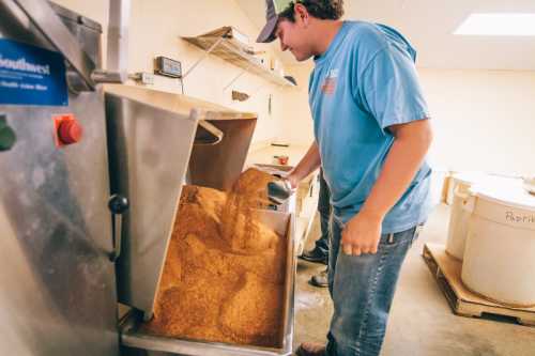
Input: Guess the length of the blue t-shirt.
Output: 0.59 metres.
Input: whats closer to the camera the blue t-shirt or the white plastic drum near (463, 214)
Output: The blue t-shirt.
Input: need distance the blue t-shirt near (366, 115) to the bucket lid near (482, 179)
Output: 1.90 metres.
